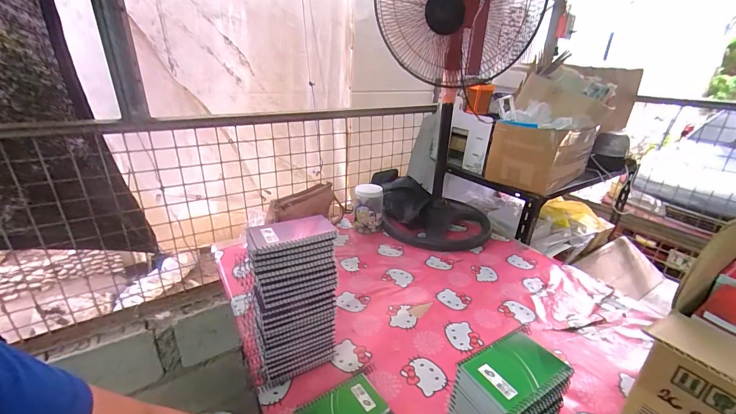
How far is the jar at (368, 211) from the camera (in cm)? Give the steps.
Edges: (369, 183), (367, 233)
True span ≈ 17.7 cm
Apparent span = √((369 - 367)² + (233 - 183)²) = 50 px
Focal length ≈ 320 px
Depth = focal length × true span / apparent span = 320 × 17.7 / 50 = 113.3 cm
